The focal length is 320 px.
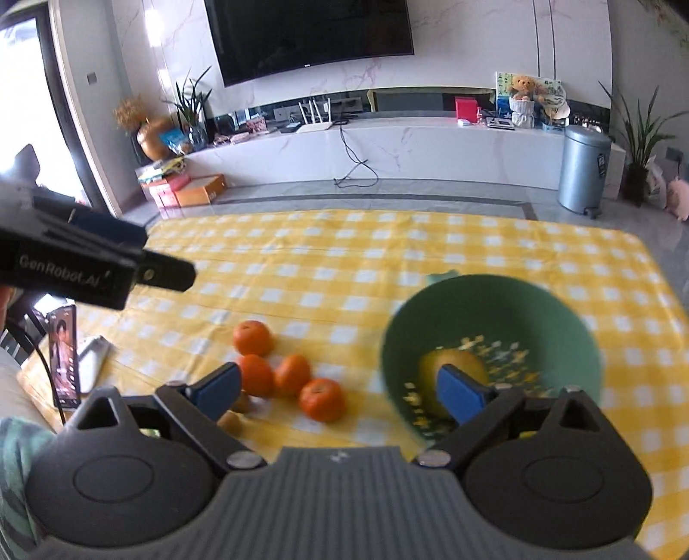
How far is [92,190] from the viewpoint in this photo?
2164mm

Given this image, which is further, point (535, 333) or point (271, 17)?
point (271, 17)

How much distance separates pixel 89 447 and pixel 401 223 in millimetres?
557

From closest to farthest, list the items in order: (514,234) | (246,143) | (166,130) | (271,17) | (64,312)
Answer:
(64,312) < (514,234) < (271,17) < (246,143) < (166,130)

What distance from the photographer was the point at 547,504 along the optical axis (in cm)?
3.8

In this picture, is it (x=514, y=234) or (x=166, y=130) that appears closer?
(x=514, y=234)

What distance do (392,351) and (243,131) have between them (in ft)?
7.389

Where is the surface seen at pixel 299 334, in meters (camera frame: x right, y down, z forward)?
(-0.052, 0.055, 0.398)

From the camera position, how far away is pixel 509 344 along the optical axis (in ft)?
1.047

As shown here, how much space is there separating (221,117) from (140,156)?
0.826 m

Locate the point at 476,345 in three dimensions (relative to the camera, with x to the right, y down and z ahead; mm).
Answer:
(150, 61, 334)

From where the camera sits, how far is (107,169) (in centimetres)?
213.6

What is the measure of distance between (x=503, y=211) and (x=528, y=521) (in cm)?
153.6

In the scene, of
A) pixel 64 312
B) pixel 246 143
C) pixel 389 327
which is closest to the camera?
pixel 389 327

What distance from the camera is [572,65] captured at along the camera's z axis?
1.105m

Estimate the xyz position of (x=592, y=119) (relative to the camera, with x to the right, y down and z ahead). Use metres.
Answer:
(1.465, -0.994, 1.252)

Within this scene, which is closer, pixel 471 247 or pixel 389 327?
pixel 389 327

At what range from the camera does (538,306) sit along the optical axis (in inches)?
11.13

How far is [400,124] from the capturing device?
1.556 m

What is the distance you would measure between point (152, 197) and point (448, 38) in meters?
2.476

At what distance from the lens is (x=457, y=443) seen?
0.062 meters

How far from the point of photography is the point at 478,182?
1.569m

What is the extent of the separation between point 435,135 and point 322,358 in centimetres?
151.9
